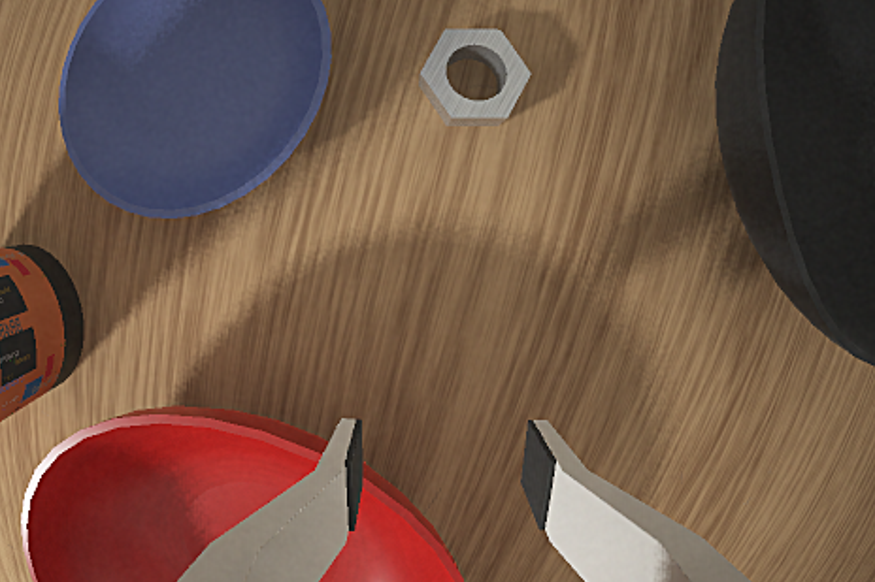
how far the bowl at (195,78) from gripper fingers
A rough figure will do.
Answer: about 158 millimeters
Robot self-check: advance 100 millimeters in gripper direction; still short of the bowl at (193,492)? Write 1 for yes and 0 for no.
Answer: 0
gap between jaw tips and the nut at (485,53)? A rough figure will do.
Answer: about 131 millimeters
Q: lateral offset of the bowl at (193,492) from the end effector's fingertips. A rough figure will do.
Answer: 106 millimeters left
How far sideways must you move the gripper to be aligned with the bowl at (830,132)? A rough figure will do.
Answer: 189 millimeters right
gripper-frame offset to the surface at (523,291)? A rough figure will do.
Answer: 33 millimeters right, 36 millimeters up, 61 millimeters forward
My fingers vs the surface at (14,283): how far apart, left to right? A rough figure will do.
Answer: 157 millimeters left
